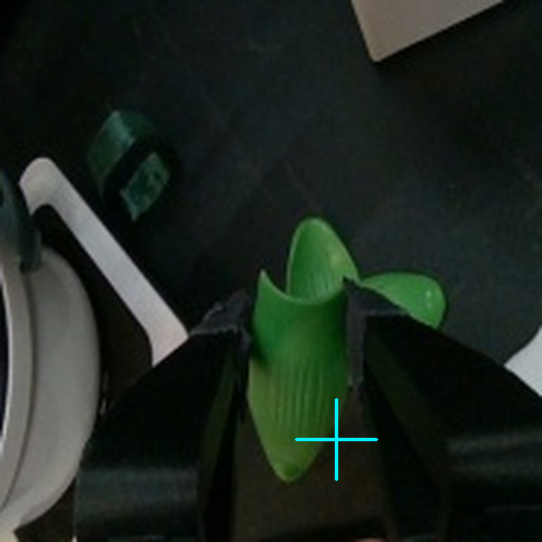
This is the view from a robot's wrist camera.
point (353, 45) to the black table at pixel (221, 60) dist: 70 millimetres
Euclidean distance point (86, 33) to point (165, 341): 165 millimetres
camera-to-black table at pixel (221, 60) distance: 241 millimetres
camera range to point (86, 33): 281 millimetres
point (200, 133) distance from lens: 241 millimetres
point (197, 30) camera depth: 248 millimetres
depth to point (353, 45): 214 millimetres
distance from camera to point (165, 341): 210 millimetres
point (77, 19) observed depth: 285 millimetres
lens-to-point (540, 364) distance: 170 millimetres
